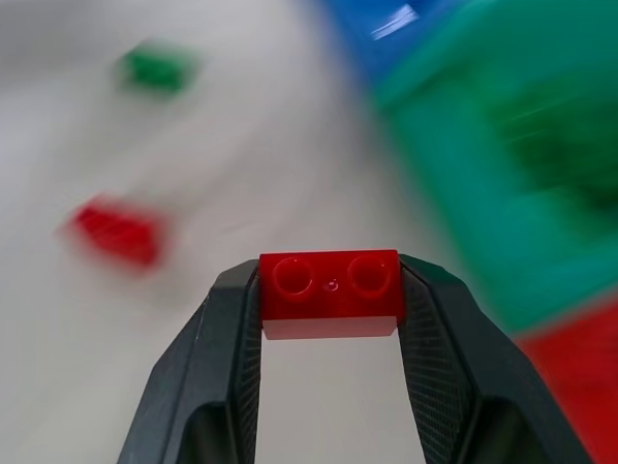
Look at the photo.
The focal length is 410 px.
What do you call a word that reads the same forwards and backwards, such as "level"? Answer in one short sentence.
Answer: It is called a palindrome.
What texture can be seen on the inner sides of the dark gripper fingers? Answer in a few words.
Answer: Fine ridges or lines
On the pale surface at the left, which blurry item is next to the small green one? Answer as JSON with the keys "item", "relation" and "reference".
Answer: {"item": "red block", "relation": "next to", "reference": "green block"}
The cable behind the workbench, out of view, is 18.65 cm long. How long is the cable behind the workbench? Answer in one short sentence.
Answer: The cable is 18.65 cm long.
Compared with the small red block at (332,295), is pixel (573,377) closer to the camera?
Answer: no
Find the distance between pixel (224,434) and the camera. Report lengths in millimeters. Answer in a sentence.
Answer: It's 60mm away.
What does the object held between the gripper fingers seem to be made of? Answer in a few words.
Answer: Shiny plastic
